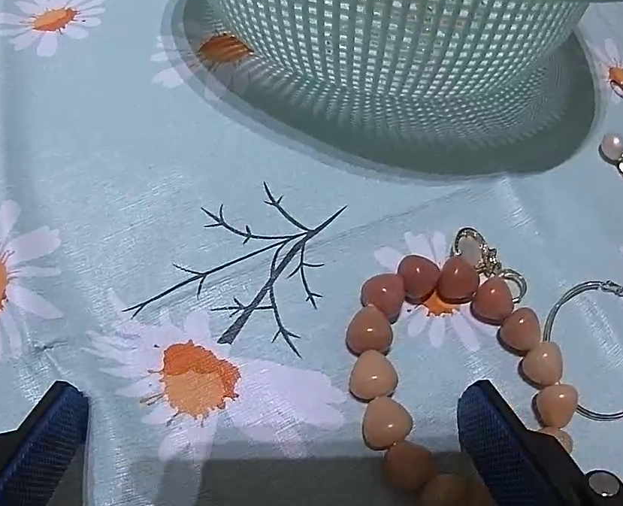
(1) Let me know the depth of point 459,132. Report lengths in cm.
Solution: Approx. 16.6 cm.
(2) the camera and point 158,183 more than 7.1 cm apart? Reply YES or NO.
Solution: YES.
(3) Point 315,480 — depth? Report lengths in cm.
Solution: Approx. 10.4 cm.
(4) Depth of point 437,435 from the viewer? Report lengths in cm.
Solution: Approx. 11.1 cm.
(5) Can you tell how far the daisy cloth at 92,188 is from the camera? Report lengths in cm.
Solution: Approx. 14.0 cm.
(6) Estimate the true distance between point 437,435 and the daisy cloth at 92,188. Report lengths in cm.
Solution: Approx. 12.9 cm.
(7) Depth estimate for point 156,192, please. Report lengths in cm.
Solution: Approx. 14.1 cm.
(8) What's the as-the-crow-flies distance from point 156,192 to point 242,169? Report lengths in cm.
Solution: Approx. 2.9 cm.
